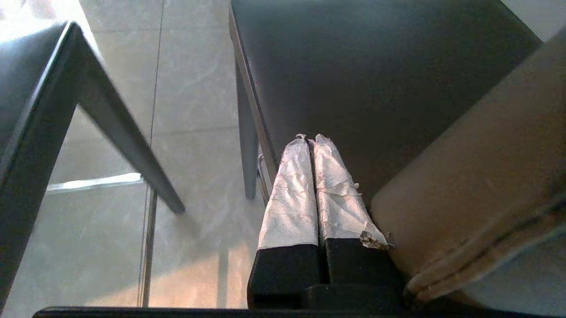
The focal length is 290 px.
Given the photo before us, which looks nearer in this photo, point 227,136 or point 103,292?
point 103,292

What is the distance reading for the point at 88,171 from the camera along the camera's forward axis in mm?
892

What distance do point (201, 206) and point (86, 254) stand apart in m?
0.321

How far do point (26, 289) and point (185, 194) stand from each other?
1.432 ft

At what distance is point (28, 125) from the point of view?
10.42 inches

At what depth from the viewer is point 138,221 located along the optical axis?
815mm

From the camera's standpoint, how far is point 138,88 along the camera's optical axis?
3.621 ft

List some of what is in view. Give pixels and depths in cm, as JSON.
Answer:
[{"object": "floor tiles", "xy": [194, 88], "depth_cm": 111.9}]

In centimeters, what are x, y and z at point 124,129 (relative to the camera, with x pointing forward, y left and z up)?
(50.4, 28.3, 5.9)

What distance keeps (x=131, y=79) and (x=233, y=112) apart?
44.9cm

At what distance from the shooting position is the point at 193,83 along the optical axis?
3.718ft

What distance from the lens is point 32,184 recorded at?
10.18 inches

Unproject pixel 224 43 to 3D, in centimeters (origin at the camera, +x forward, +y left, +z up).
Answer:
(128.2, 27.0, 54.0)

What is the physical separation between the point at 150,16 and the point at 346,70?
1.477m

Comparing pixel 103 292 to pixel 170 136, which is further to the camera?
pixel 170 136

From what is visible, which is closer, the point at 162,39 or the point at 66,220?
the point at 66,220

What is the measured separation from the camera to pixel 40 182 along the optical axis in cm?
27.1

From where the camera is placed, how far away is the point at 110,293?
70.7 cm
